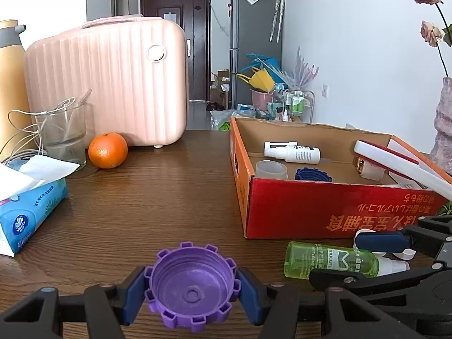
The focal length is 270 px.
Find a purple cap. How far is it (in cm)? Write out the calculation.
Location: (193, 286)
Edge pixels: (148, 281), (239, 293)
Size in pixels = √((239 - 148)² + (293 - 281)²) = 92 px
Real size ≈ 4.8 cm
Depth = focal length × real size / size in pixels = 270 × 4.8 / 92 = 14.1 cm
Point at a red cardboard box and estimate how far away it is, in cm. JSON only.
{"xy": [275, 208], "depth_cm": 24.7}
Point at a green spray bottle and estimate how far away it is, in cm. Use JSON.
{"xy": [303, 257], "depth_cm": 20.8}
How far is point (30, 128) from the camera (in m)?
0.459
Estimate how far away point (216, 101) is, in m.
3.999
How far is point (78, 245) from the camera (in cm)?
26.5
